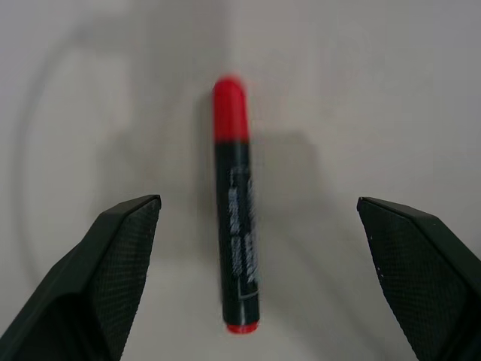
(1) length the red marker please
In cm, please. Answer in a sentence.
Solution: Judging from the image, the red marker is about 12.4cm long.
(2) Do you know how wide the red marker is (cm)? Answer in a sentence.
Solution: Edge to edge, the red marker spans 1.7cm.
